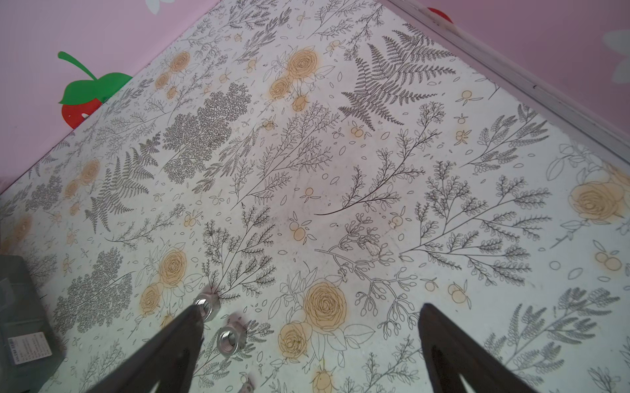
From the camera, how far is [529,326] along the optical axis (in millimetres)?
163

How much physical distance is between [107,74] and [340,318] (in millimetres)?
538

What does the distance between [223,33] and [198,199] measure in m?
0.259

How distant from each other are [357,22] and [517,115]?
8.04 inches

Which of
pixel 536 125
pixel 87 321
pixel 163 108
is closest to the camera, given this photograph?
pixel 536 125

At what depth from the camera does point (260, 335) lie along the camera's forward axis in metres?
0.211

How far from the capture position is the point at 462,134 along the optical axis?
0.689ft

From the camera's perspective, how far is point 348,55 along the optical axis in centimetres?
27.0

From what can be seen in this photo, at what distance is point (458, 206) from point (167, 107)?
1.324 ft

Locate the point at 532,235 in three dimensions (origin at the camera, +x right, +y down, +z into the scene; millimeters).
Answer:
(168, 28, 176)

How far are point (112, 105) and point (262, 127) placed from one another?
312 millimetres

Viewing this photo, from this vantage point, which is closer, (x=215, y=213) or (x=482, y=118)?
(x=482, y=118)

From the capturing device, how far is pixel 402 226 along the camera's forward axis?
20.3cm

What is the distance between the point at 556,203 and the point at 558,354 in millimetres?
101

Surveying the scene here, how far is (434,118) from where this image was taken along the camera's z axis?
22.1 centimetres

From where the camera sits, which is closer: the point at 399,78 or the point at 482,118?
the point at 482,118

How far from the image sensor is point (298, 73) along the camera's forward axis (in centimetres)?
28.3

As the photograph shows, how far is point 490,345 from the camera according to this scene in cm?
16.6

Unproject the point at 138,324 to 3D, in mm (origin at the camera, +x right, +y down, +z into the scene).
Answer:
(-202, 136, 250)

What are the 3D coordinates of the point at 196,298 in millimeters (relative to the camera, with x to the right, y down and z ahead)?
(-126, 101, 235)

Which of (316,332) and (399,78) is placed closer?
(316,332)

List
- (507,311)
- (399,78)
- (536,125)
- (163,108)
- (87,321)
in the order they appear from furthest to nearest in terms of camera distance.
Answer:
(163,108) > (87,321) > (399,78) > (536,125) > (507,311)

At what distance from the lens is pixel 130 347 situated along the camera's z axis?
0.803 ft
